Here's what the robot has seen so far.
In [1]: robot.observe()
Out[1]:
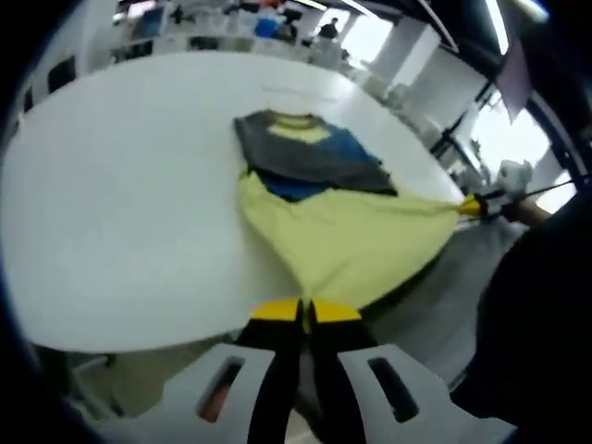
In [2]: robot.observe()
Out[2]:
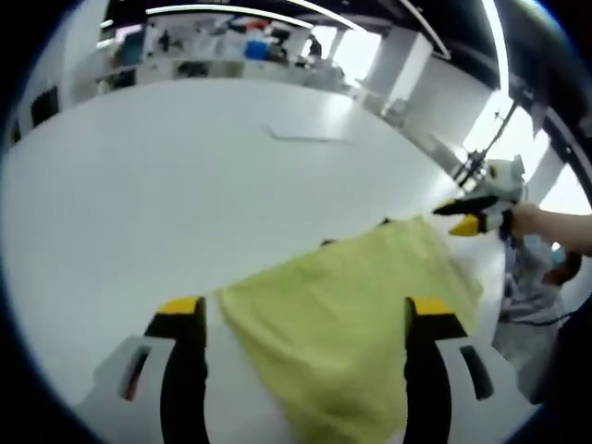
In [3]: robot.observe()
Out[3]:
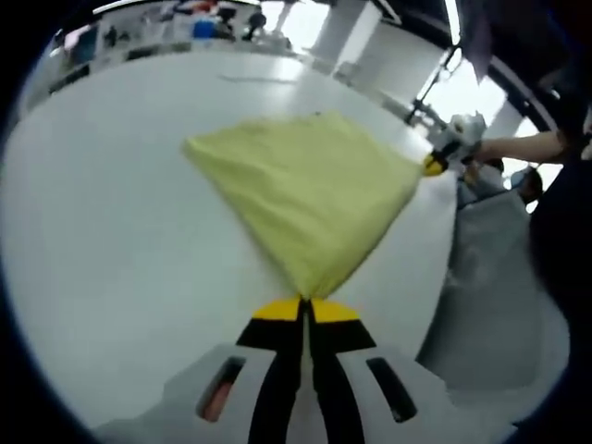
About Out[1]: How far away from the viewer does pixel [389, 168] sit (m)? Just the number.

0.480

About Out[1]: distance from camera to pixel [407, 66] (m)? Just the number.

2.815

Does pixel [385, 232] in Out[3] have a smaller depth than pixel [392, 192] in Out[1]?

yep

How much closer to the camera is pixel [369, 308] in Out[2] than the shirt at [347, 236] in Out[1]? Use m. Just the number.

0.065

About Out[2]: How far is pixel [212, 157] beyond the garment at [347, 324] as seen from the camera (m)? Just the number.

0.108

